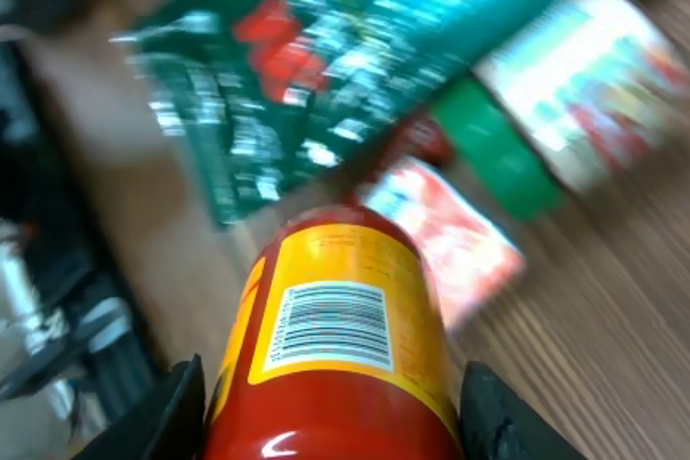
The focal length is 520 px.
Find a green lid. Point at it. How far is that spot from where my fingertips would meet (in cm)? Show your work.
Where the fingertips would meet: at (332, 389), depth ≈ 9.5 cm
Green lid: at (492, 147), depth ≈ 20.9 cm
Forward = object depth - fingertip depth = 20.9 - 9.5 = 11.4 cm
Right of the fingertips ≈ 6.4 cm
Down from the fingertips ≈ -5.6 cm
Total distance = sqrt(forward^2 + right^2 + down^2) = sqrt(11.4^2 + 6.4^2 + (-5.6)^2) = 14.2 cm
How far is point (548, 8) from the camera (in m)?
0.233
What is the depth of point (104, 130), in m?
0.406
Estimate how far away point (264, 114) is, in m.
0.270
